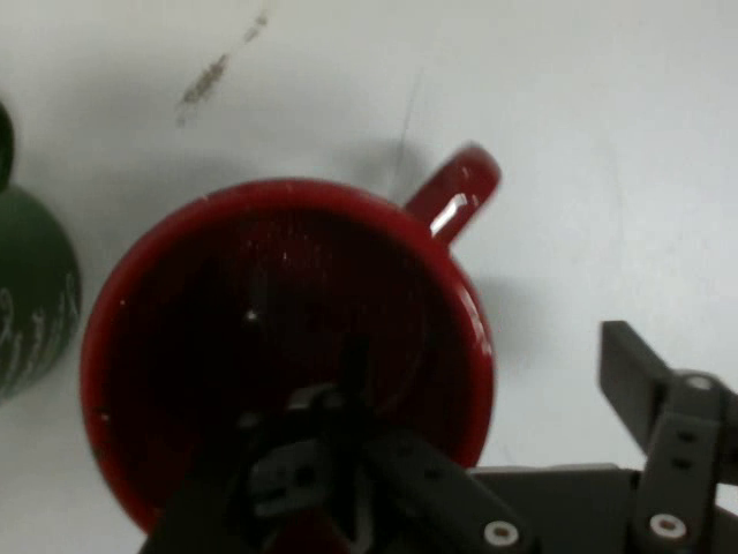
camera to point x=46, y=59 distance pls
I need it in centimetres. A rough figure will do. Use a full sentence. -> In this image, the depth of point x=46, y=59 is roughly 24 cm.
Tell me the distance between point x=630, y=281 and the red mug seen at x=264, y=300. I need it in centimetres. A rough figure will do. Use a full sentence. -> Taking depth into account, point x=630, y=281 and the red mug seen at x=264, y=300 are 13 cm apart.
